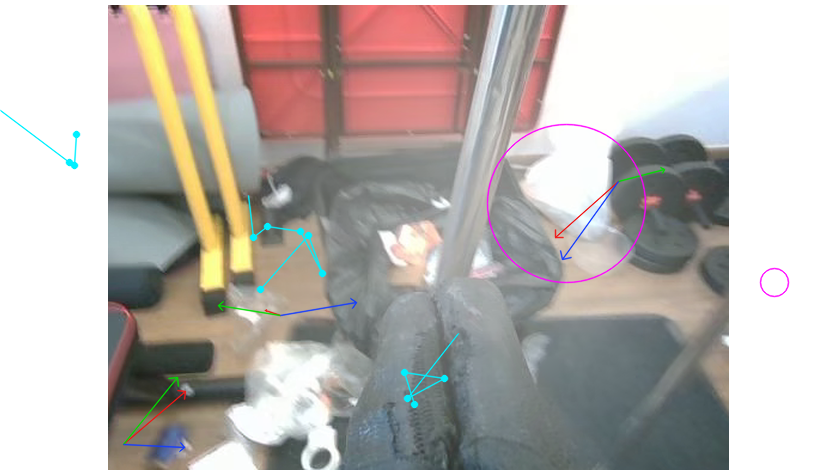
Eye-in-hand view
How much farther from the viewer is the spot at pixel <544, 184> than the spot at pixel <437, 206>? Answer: 28.4 cm
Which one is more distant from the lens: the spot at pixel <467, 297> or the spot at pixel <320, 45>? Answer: the spot at pixel <320, 45>
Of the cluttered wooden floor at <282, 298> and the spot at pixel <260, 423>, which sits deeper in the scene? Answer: the cluttered wooden floor at <282, 298>
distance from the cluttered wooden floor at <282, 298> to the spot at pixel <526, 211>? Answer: 63.1 cm
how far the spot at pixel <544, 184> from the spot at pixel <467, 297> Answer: 144.1 cm
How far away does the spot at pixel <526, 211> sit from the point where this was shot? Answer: 112.0 cm
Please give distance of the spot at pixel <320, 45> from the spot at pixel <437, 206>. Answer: 51.1 cm
